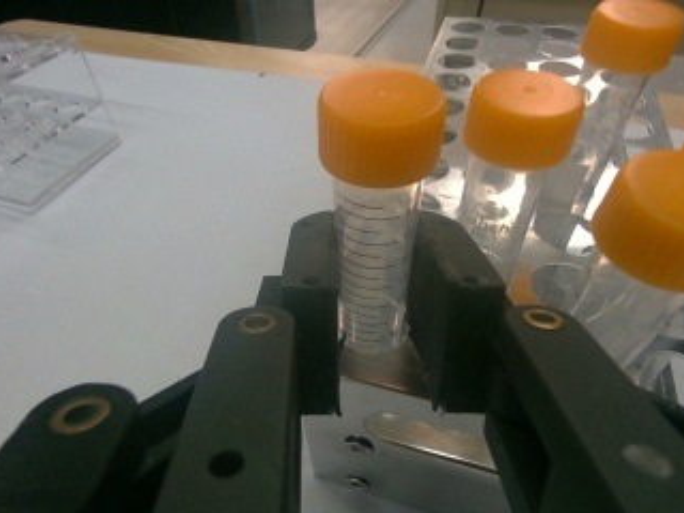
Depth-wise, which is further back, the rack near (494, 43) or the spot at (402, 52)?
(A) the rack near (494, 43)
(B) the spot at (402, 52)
B
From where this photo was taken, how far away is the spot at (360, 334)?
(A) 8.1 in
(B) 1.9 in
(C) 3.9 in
C
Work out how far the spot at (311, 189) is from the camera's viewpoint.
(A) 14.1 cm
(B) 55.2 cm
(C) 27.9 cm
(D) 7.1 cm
C
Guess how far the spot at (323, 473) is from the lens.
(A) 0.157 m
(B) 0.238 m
A
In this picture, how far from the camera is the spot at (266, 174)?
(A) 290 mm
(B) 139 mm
A
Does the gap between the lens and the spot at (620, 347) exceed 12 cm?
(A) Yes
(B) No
B
